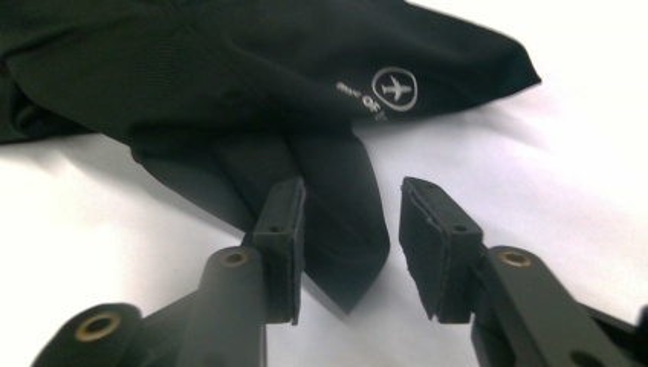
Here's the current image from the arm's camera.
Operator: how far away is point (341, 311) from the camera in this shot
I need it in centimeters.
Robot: roughly 11.9 centimeters
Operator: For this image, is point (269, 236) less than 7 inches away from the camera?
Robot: yes
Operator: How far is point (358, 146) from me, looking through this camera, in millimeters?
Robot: roughly 158 millimeters
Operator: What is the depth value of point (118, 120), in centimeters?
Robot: roughly 14.4 centimeters
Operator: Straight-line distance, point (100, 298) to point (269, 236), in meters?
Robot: roughly 0.104 meters
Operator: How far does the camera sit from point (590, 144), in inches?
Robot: roughly 6.2 inches
